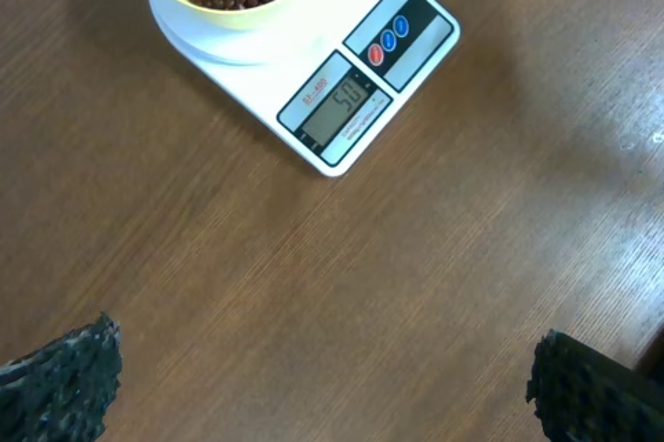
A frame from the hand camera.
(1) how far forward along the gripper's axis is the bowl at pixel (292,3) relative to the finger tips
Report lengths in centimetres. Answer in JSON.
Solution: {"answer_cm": 24}
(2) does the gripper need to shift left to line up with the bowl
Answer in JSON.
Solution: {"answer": true}
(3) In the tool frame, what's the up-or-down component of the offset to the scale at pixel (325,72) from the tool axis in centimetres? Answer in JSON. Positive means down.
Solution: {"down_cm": -1}
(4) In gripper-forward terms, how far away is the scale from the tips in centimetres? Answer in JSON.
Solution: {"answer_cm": 25}
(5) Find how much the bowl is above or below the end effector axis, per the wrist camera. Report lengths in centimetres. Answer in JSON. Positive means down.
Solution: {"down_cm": -6}
